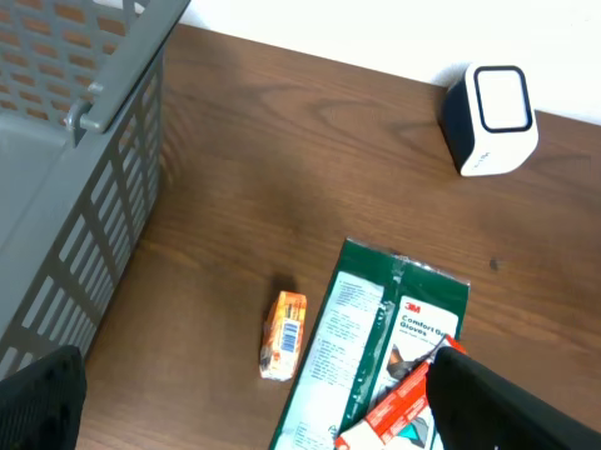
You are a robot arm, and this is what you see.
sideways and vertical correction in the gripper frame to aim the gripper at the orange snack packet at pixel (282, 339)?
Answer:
1.0 in right, 7.0 in down
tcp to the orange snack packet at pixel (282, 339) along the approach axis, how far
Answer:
Around 8.3 in
